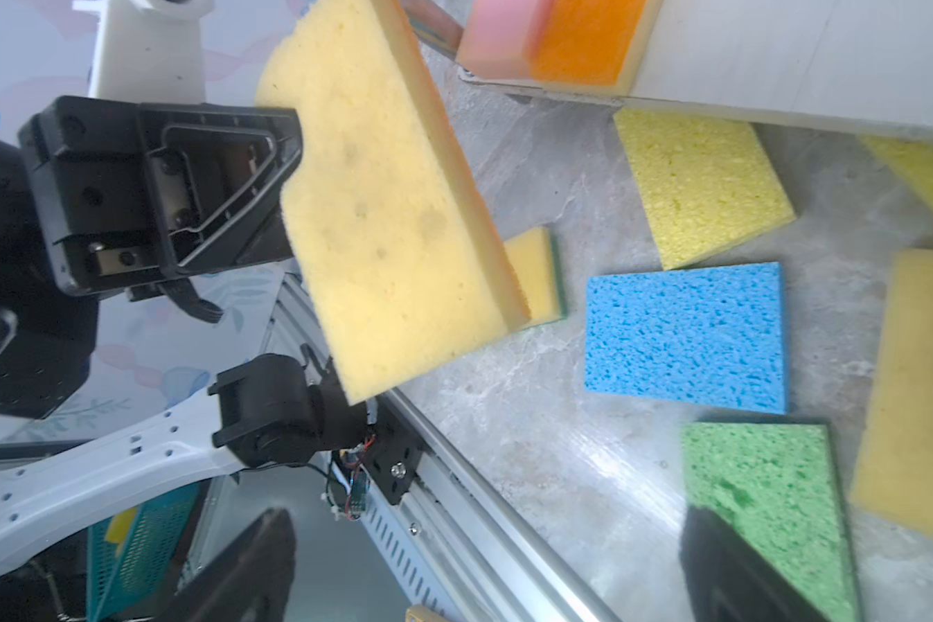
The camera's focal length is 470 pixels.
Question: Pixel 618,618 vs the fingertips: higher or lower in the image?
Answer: lower

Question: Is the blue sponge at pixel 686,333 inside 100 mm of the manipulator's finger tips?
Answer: no

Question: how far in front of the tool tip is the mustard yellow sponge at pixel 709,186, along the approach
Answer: 22.3 cm

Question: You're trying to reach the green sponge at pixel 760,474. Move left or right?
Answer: right

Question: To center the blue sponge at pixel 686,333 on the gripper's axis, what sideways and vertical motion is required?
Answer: 11.7 cm to the right, then 7.4 cm down

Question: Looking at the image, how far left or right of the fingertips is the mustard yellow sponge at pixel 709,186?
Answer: 13.4 cm to the right

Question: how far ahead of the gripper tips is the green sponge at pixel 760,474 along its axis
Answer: 11.5 cm

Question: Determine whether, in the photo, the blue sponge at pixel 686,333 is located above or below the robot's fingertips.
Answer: above

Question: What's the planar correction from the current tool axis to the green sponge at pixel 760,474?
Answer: 14.1 cm to the right, then 11.5 cm down

